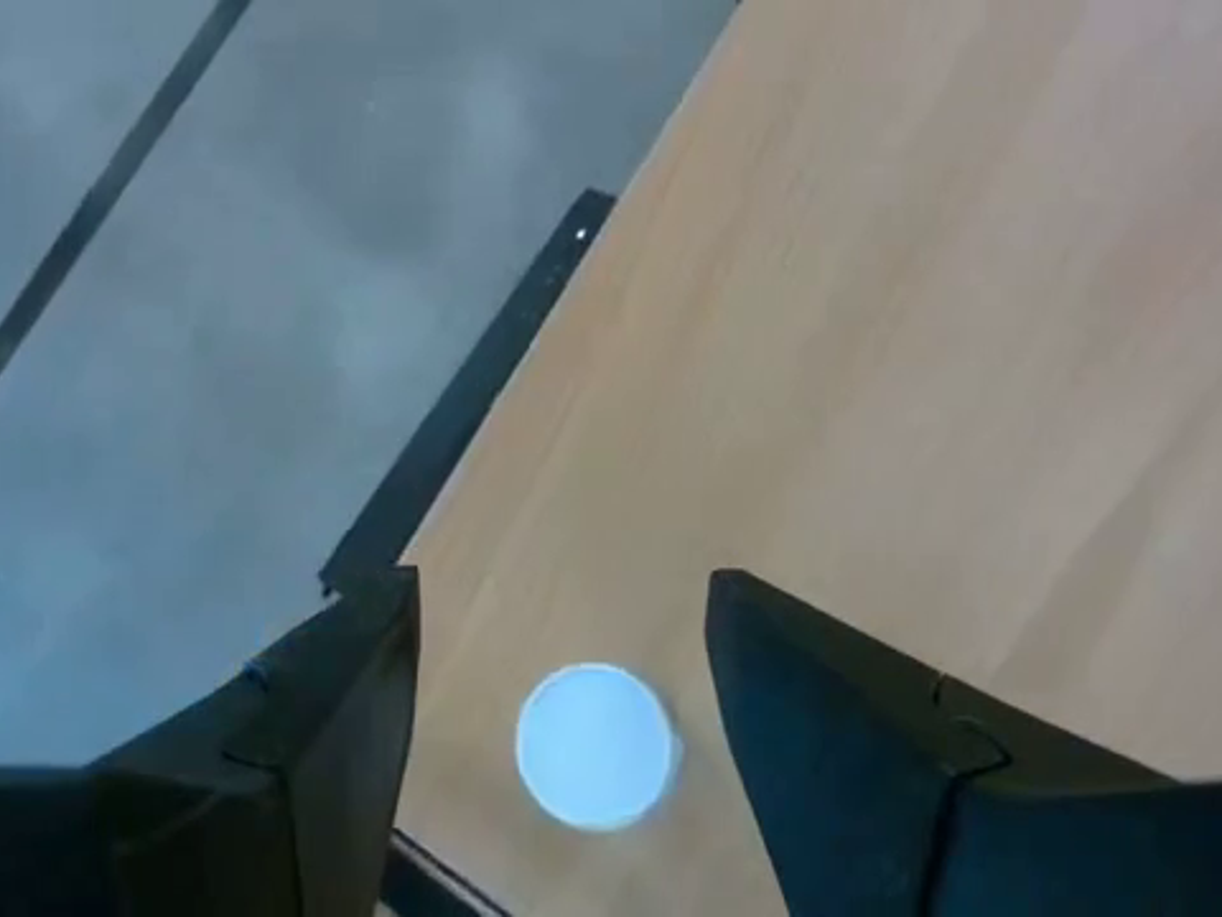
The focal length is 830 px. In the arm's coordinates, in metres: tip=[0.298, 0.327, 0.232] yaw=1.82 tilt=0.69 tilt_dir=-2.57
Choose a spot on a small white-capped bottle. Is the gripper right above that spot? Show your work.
Small white-capped bottle: pixel (599, 747)
Spot straight below the gripper: (651, 657)
Gap right in the picture ≈ -0.003 m
Gap up in the picture ≈ -0.018 m
Picture right, in the arm's axes = (cos(yaw), sin(yaw)) = (cos(1.82), sin(1.82)) = (-0.247, 0.969)
Picture up, in the arm's axes = (-sin(yaw), cos(yaw)) = (-0.969, -0.247)
Move = gap right × picture right + gap up × picture up = -0.003 × (-0.247, 0.969) + (-0.018) × (-0.969, -0.247) = (0.018, 0.002) m
New position = tip + move = (0.298, 0.327) + (0.018, 0.002) = (0.316, 0.329) m
Length of the move = √(0.018² + 0.002²) = 0.018 m
Lined up (within 0.02 m)? 0.018 < 0.02, so yes
